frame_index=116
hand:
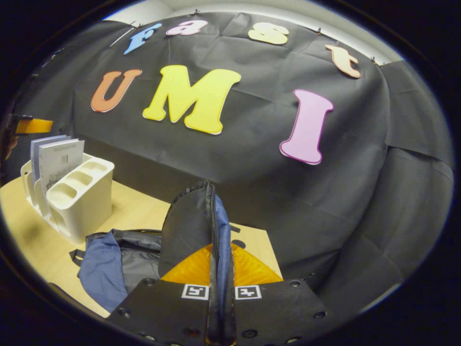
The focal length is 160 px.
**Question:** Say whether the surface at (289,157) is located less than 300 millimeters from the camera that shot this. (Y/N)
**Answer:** N

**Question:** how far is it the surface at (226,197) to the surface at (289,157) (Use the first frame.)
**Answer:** It comes to 281 millimeters.

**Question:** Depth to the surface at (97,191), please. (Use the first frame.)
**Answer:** I'd say 298 millimeters.

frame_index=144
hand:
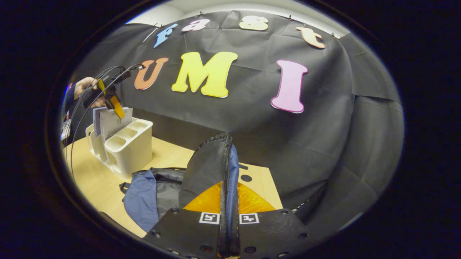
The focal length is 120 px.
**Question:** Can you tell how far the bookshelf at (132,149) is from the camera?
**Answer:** 308 millimeters or so.

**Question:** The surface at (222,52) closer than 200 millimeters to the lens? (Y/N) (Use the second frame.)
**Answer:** N

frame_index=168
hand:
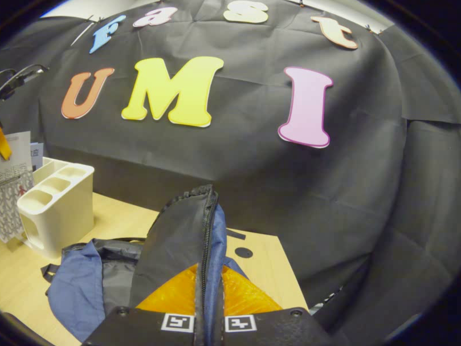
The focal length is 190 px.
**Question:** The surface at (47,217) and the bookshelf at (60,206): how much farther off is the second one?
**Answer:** 46 millimeters farther.

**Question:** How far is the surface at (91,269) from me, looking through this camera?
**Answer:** It's 233 millimeters away.

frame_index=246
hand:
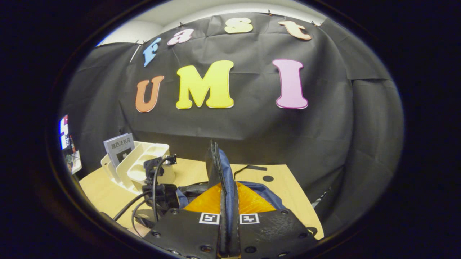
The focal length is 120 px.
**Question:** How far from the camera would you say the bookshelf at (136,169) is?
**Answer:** Maybe 331 millimeters.

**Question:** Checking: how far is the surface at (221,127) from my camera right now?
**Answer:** 609 millimeters from the camera.

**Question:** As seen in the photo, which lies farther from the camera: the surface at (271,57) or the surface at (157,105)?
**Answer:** Looks like the surface at (157,105).

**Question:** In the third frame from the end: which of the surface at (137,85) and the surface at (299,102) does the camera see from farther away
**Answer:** The surface at (137,85) sits farther back.

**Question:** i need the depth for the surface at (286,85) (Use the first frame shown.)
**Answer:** Roughly 497 millimeters.

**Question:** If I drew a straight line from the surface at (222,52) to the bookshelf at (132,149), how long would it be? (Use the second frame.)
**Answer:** About 689 millimeters, straight-line.

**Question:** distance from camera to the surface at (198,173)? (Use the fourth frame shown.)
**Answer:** It's roughly 576 millimeters from the lens.

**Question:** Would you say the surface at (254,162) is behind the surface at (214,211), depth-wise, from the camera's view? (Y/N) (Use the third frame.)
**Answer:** Y

